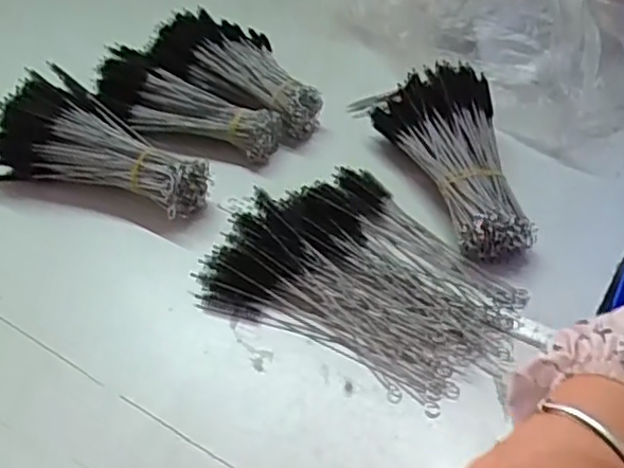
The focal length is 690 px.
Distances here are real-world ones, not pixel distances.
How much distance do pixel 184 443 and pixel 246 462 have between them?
4.3 cm

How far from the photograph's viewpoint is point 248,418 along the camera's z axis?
0.456 meters

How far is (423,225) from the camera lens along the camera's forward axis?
1.871ft

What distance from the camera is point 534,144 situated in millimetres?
666

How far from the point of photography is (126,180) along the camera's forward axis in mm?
605

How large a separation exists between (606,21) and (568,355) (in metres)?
0.497

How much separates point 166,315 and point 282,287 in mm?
89

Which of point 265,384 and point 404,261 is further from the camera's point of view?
point 404,261

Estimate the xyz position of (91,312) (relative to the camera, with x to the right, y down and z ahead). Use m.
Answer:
(-0.167, 0.060, 0.526)

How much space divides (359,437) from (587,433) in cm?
19.5

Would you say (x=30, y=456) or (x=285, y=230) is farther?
(x=285, y=230)

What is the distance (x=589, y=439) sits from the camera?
26.6cm

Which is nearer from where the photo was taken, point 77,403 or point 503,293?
point 77,403

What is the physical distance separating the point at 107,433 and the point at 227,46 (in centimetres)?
43.4

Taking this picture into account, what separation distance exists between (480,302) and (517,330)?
3.3 centimetres

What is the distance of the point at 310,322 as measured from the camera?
0.510 m

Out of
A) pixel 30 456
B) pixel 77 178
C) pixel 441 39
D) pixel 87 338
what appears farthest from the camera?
pixel 441 39

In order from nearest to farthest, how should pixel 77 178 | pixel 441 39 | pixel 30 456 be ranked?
1. pixel 30 456
2. pixel 77 178
3. pixel 441 39

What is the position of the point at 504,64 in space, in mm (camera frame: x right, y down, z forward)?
(194, -171, 696)

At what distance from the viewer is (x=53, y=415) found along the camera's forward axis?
45.9cm

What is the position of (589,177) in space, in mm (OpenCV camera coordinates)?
(253, -52, 630)

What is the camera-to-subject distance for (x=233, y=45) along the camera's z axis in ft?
2.444

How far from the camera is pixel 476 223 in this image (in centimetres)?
53.8
